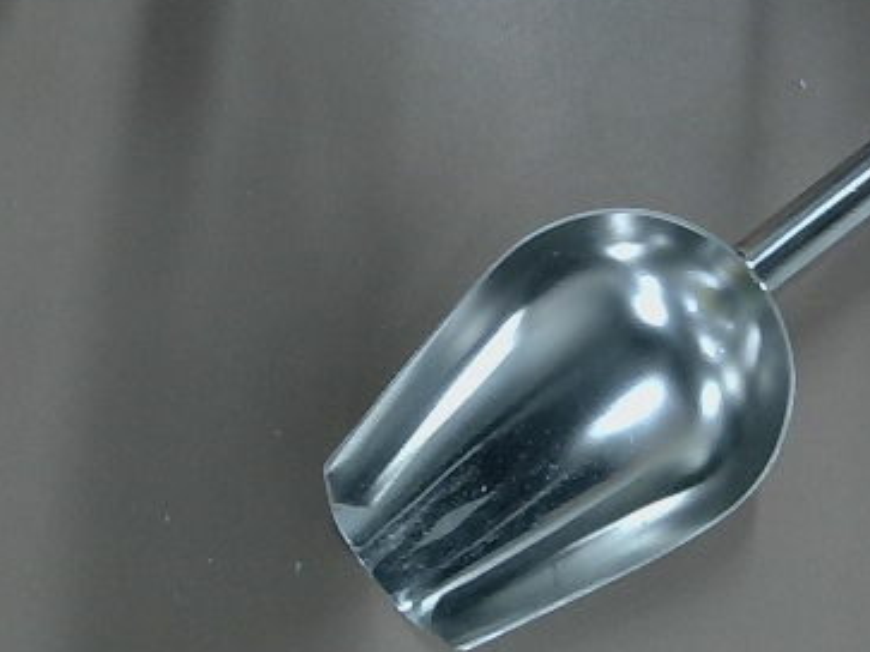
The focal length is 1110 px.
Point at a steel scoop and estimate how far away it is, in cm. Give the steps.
Pixel: (597, 403)
Opposite edges: (592, 214), (789, 410)
Apparent size = √((789 − 592)² + (410 − 214)²) = 278 px
Actual size ≈ 7.8 cm
Distance = focal length × actual size / apparent size = 1110 × 7.8 / 278 = 31.1 cm
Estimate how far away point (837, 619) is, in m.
0.346
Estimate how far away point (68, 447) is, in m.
0.350
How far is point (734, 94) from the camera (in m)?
0.360
